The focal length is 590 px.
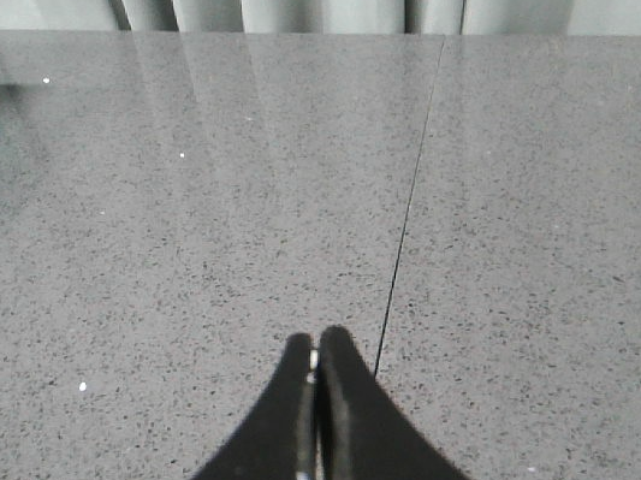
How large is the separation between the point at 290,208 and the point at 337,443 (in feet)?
1.12

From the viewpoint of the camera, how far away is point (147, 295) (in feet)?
1.18

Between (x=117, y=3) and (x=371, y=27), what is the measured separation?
0.32 meters

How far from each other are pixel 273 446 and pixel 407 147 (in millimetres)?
411

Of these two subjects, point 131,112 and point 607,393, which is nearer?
point 607,393

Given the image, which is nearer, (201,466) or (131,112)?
(201,466)

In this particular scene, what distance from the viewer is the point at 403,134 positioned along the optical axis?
1.585 feet

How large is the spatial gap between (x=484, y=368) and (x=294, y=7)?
1.672ft

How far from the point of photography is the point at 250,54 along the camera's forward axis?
635 mm

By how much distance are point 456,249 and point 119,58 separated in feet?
1.54

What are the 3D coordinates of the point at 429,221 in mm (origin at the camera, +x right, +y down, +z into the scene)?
(73, -12, 393)

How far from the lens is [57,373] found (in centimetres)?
32.0

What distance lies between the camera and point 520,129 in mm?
476

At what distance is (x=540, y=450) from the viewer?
26.7cm

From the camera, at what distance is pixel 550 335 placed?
315 millimetres

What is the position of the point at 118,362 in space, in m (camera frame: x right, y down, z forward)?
(-0.109, 0.066, 0.323)

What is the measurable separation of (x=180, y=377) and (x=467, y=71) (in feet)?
1.31

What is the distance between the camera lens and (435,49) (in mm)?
605

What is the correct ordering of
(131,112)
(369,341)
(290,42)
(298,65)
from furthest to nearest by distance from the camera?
(290,42) → (298,65) → (131,112) → (369,341)

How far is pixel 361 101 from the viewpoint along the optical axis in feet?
1.75

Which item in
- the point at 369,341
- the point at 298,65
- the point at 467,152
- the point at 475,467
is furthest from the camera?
the point at 298,65

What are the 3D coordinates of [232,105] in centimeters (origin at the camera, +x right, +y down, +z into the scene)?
(-8.2, -12.6, 54.7)

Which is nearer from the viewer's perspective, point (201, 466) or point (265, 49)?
point (201, 466)
